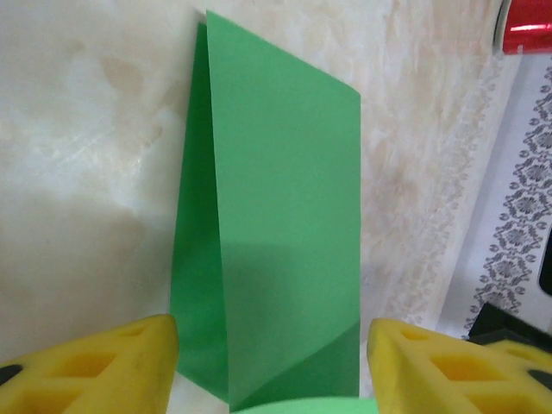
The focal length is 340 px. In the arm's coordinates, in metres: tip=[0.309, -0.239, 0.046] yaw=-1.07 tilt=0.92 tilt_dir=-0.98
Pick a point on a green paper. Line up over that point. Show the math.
Green paper: at (285, 216)
Where the gripper would land: (248, 320)
Error right in the picture ≈ 0.025 m
Error up in the picture ≈ 0.024 m
Picture right, in the arm's axes = (cos(yaw), sin(yaw)) = (cos(-1.07), sin(-1.07)) = (0.480, -0.877)
Picture up, in the arm's axes = (-sin(yaw), cos(yaw)) = (0.877, 0.480)
Move = error right × picture right + error up × picture up = 0.025 × (0.480, -0.877) + 0.024 × (0.877, 0.480) = (0.033, -0.010) m
Goal = tip + move = (0.309, -0.239) + (0.033, -0.010) = (0.342, -0.249) m
Length of the move = √(0.033² + (-0.010)²) = 0.034 m
Lined up to begin with (within 0.02 m)? 0.034 ≥ 0.02, so no
